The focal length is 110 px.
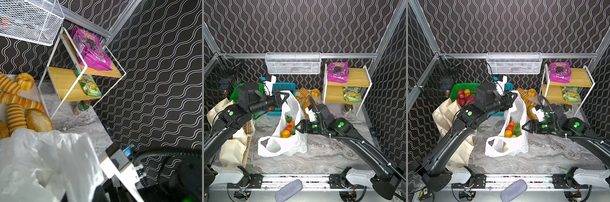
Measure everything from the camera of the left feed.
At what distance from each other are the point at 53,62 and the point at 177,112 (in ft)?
2.320

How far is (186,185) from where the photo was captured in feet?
0.559

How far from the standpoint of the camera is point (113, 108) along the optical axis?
0.812 meters

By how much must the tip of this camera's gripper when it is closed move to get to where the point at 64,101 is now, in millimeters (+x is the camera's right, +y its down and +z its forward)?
(-149, -46, 389)

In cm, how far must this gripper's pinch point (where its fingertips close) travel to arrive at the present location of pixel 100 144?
64.3

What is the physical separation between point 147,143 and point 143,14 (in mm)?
673

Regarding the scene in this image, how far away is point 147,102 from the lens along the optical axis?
2.215 ft

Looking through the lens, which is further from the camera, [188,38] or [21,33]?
[188,38]

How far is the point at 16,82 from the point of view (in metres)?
0.511

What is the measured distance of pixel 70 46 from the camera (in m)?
0.406

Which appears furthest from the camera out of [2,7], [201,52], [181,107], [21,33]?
[181,107]

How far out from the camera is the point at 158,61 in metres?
0.615

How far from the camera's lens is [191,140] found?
0.589m

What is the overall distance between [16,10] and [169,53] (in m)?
0.634

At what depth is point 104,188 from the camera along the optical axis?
0.305 feet

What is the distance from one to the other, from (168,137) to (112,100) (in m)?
0.359

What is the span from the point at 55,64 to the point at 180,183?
71.0 cm

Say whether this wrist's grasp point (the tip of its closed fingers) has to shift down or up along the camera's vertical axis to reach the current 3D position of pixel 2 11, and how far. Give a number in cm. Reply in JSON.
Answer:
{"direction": "up", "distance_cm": 24.7}

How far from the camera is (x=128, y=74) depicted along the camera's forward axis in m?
0.718

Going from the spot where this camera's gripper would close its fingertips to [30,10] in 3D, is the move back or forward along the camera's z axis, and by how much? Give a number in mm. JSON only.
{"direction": "forward", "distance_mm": 171}

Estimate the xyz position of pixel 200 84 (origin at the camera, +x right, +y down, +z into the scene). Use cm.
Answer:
(41.1, -6.7, 53.8)

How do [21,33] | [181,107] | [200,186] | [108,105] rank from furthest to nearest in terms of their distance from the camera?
[108,105] > [181,107] > [21,33] > [200,186]

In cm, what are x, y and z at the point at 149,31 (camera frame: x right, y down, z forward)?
(25.3, -34.8, 62.2)

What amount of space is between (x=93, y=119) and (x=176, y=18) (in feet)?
2.167

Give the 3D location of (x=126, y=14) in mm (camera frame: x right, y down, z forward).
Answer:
(144, -475, 664)

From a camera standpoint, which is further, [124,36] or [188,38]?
[124,36]

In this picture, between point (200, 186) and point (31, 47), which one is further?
point (31, 47)
